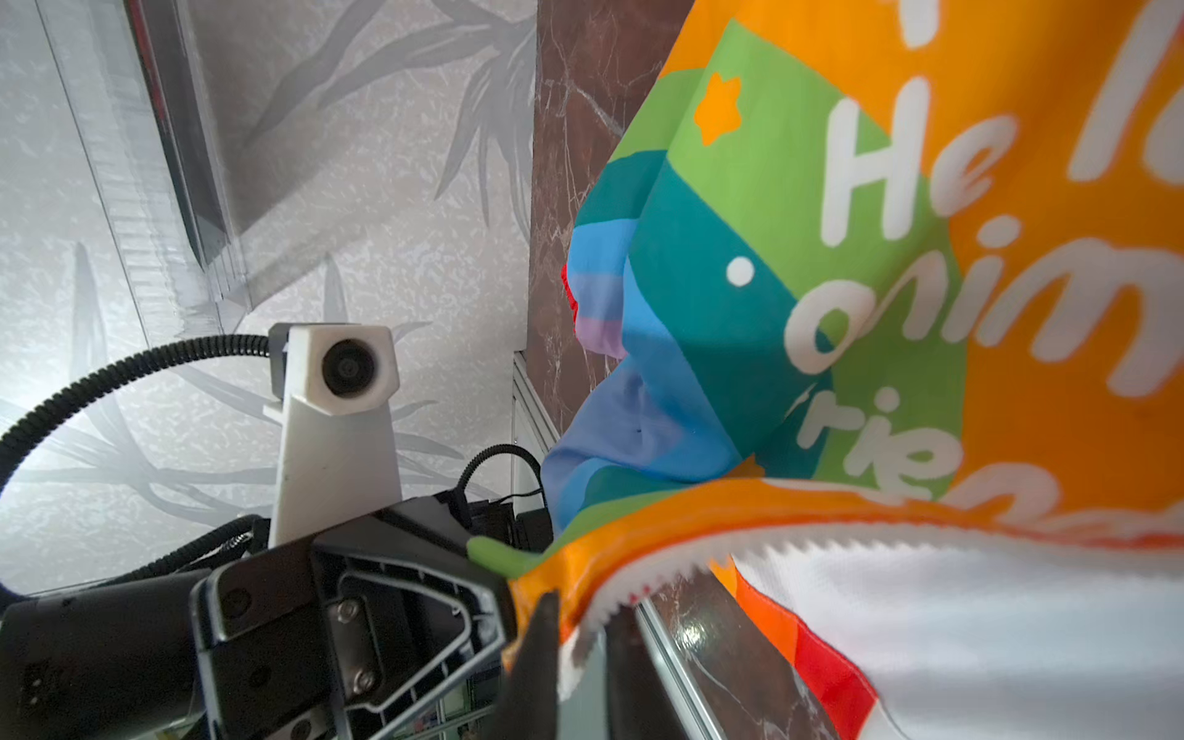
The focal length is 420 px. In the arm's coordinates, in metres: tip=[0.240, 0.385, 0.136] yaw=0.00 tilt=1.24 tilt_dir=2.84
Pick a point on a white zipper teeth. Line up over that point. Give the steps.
White zipper teeth: at (672, 571)
Where the gripper would land: (916, 513)
Error right in the picture: about 0.012 m, ignoring height (the point only appears left of the landing spot because of the viewpoint)
Error up in the picture: about 0.013 m, ignoring height (the point only appears below the landing spot because of the viewpoint)
Picture right, in the arm's axes = (cos(yaw), sin(yaw)) = (cos(0.00), sin(0.00)) = (1.000, 0.000)
Picture up, in the arm's axes = (-sin(yaw), cos(yaw)) = (0.000, 1.000)
Move = error right * picture right + error up * picture up = 0.012 * (1.000, 0.000) + 0.013 * (0.000, 1.000) = (0.012, 0.013) m
Goal = tip + move = (0.240, 0.385) + (0.012, 0.013) = (0.252, 0.398) m
Distance to move = sqrt(0.012^2 + 0.013^2) = 0.018 m
Lined up before moving (within 0.02 m)? 0.018 < 0.02, so yes
